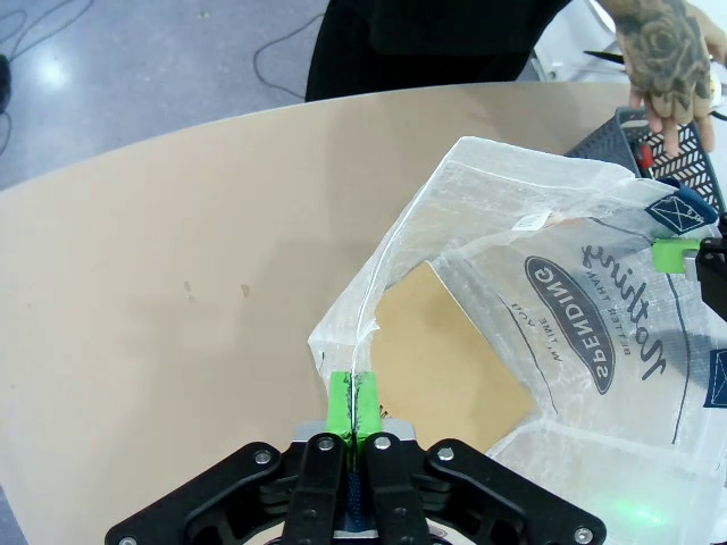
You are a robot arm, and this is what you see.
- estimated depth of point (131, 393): 0.36 m
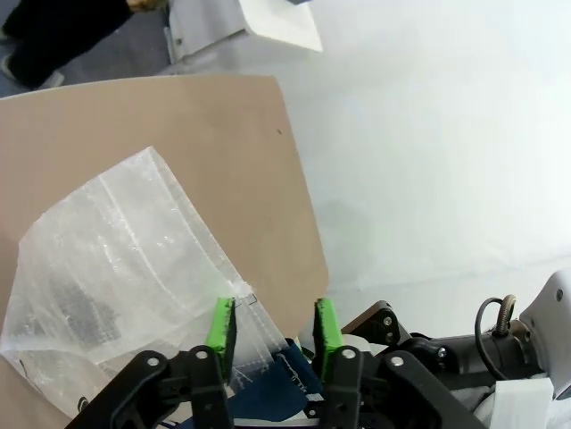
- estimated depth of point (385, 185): 1.44 m
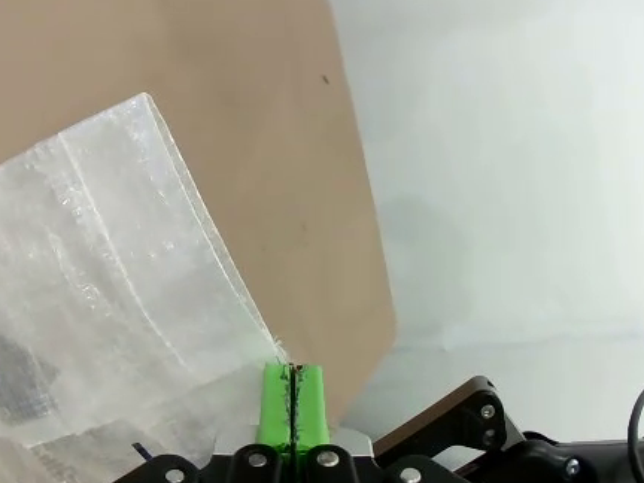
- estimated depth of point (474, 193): 1.48 m
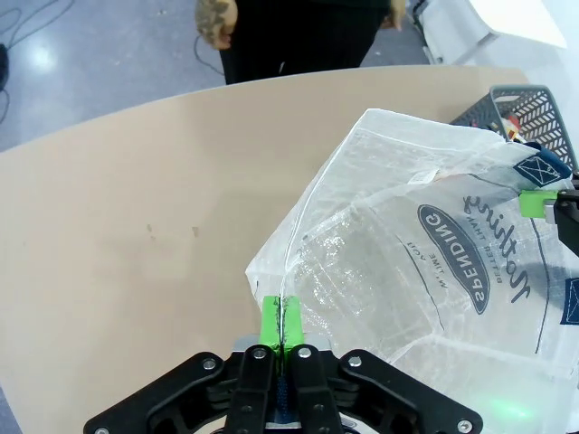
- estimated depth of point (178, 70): 1.39 m
